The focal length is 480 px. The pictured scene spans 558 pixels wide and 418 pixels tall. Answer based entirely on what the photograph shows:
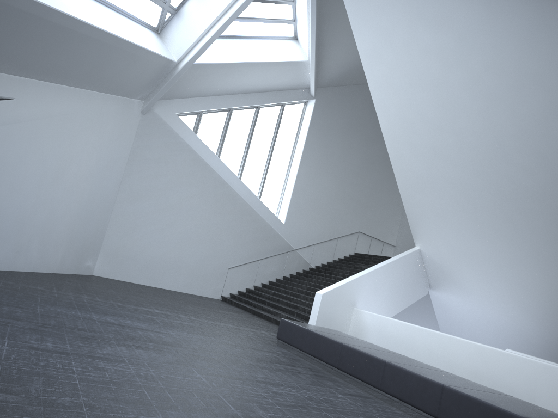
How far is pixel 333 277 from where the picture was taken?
19771 mm

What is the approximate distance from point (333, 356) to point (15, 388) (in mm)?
5599

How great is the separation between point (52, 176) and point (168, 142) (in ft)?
18.1

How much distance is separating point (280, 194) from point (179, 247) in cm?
581

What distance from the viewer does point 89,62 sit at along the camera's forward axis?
11.6m

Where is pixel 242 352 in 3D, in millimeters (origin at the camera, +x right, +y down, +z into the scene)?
(-630, 2461, 8283)

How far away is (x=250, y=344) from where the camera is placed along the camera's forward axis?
9.46 meters

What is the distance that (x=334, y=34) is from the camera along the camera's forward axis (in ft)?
58.1

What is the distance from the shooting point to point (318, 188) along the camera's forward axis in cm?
2237

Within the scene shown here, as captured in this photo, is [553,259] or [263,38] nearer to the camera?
[553,259]

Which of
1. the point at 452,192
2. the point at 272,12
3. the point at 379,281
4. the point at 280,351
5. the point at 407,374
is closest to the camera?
the point at 407,374

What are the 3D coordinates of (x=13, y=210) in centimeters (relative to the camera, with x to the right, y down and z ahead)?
(-598, 3, 1088)

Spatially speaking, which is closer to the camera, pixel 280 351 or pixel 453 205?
pixel 280 351

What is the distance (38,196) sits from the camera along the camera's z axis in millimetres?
11702

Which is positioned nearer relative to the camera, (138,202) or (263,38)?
(138,202)

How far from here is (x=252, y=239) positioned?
784 inches

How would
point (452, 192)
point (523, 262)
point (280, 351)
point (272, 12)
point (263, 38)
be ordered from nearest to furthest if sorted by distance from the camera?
point (280, 351), point (523, 262), point (452, 192), point (272, 12), point (263, 38)

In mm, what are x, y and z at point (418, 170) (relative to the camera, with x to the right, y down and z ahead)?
(4199, -1170, 14516)

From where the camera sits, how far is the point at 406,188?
15897mm

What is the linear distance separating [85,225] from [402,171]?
988 cm

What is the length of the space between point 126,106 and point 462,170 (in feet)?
33.2

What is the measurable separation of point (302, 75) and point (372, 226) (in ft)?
30.6

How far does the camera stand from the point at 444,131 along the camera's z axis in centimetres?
1231
